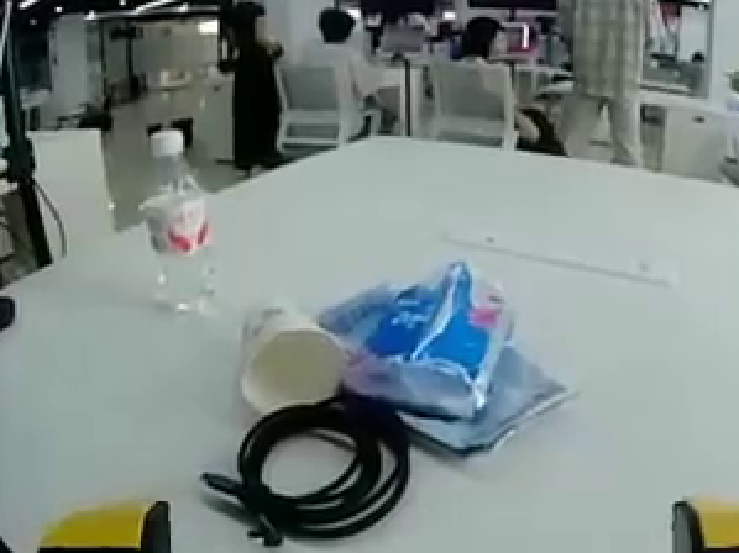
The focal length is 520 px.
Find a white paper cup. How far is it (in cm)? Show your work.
Location: (295, 361)
Edge pixels: (243, 359), (344, 359)
Span in pixels = 344 - 243 = 101 px
Real span: about 7.1 cm
Depth = focal length * real span / span in pixels = 520 * 7.1 / 101 = 36.6 cm
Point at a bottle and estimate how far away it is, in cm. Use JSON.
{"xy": [174, 208], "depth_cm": 44.5}
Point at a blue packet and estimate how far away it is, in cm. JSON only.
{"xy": [426, 344], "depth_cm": 35.3}
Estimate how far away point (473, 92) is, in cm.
267.7
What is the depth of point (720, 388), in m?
0.378
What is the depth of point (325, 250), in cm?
63.6
